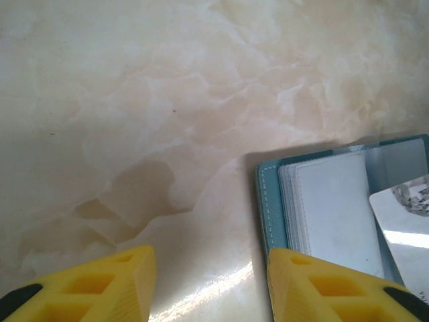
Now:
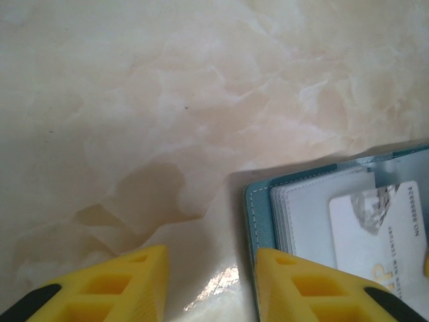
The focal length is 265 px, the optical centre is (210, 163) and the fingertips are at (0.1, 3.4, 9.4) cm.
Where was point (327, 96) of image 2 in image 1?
[303, 99]
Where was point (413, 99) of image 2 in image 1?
[382, 100]
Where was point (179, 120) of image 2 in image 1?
[168, 122]
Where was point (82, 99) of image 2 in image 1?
[79, 105]
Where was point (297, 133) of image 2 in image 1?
[276, 132]
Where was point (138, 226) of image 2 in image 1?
[132, 219]
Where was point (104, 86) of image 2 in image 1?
[99, 93]
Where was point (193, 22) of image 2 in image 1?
[179, 34]
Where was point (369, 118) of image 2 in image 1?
[342, 118]
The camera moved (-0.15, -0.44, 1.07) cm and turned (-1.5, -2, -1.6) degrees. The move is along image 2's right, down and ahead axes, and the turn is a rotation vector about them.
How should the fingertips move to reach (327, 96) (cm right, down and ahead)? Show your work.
Match in image 1: (303, 99)
Lens distortion: small
Without the rotation = (303, 99) rotated by (1.5, 2, 1.6) degrees = (316, 94)
Shift in x = 316 − 327 = -11 px
Pixels from centre = 316 − 210 = 106 px
Depth = (focal length × move right − pixels from centre × move ahead) ÷ shift = (265 × (-0.15) − 106 × 1.07) ÷ (-11) = (-39.75 − 113.42) ÷ (-11) = -153.17 ÷ (-11) = 13.9 cm
Right of the camera = (x − centre x) × depth ÷ focal length = (327 − 210) × 13.9 ÷ 265 = 6.1 cm
Down from the camera = (y − centre y) × depth ÷ focal length = (96 − 163) × 13.9 ÷ 265 = -3.5 cm
Offset = (right, down, depth) − fingertips = (6.1, -3.5, 13.9) − (0.1, 3.4, 9.4) = (6.0, -6.9, 4.5) cm
Between the fingers? no
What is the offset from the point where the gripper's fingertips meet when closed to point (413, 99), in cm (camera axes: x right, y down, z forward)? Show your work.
Match in image 1: (382, 100)
Lens distortion: small
Without the rotation = (382, 100) rotated by (1.5, 2, 1.6) degrees = (398, 96)
Shift in x = 398 − 413 = -15 px
Pixels from centre = 398 − 210 = 188 px
Depth = (focal length × move right − pixels from centre × move ahead) ÷ shift = (265 × (-0.15) − 188 × 1.07) ÷ (-15) = (-39.75 − 201.16) ÷ (-15) = -240.91 ÷ (-15) = 16.1 cm
Right of the camera ≈ 12.6 cm
Down from the camera ≈ -3.9 cm
Offset = (right, down, depth) − fingertips = (12.6, -3.9, 16.1) − (0.1, 3.4, 9.4) = (12.5, -7.3, 6.7) cm
Between the fingers? no
